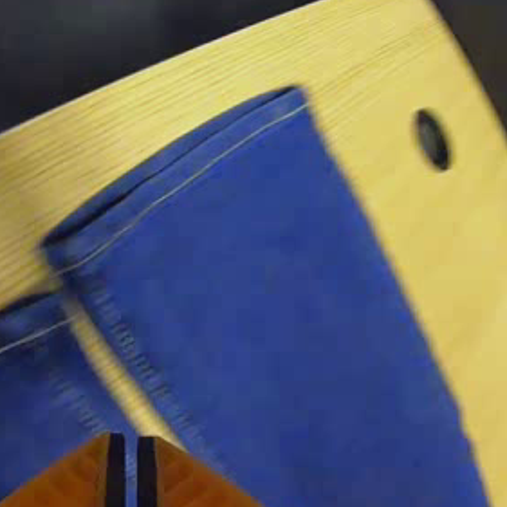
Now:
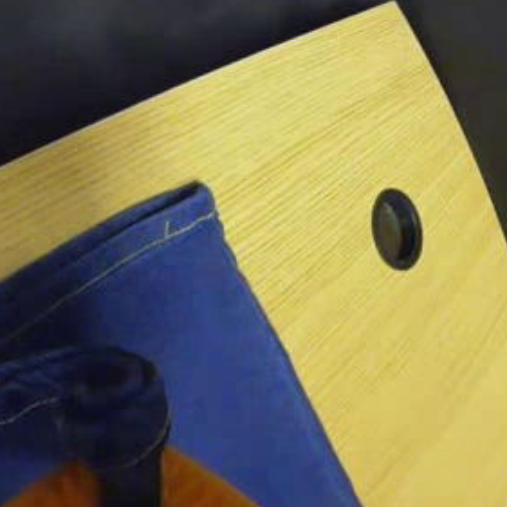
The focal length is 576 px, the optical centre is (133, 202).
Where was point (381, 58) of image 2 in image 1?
[405, 12]
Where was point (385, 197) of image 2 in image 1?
[421, 114]
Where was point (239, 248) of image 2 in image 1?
[331, 136]
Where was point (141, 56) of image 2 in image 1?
[190, 31]
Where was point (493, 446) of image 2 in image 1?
out of view
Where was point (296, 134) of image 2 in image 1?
[355, 61]
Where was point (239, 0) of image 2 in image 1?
out of view
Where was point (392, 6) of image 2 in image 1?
out of view
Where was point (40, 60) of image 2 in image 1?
[96, 40]
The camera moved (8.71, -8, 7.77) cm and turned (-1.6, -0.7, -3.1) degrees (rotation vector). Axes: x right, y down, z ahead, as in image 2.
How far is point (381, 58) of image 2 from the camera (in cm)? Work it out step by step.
Same point in image 1: (405, 12)
Lens distortion: too large to triangulate
Depth ≈ 39.0 cm
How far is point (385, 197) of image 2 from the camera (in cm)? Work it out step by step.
Same point in image 1: (421, 114)
Lens distortion: too large to triangulate
Depth ≈ 36.4 cm
